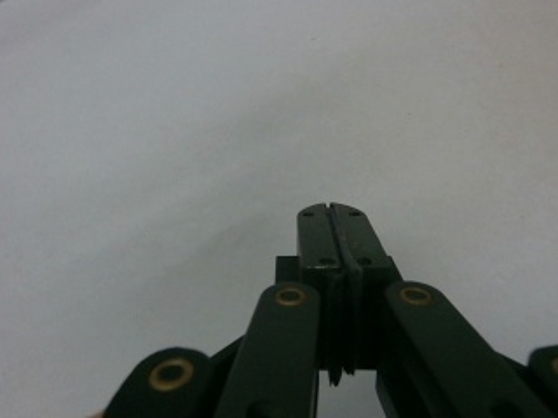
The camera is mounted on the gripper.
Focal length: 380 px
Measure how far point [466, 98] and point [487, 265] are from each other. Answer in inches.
2.7in
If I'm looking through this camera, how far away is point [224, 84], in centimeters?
16.1cm
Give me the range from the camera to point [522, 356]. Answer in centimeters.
11.5cm
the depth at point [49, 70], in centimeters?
17.1cm
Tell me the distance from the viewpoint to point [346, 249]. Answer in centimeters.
8.5cm
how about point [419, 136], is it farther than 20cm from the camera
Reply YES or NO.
NO
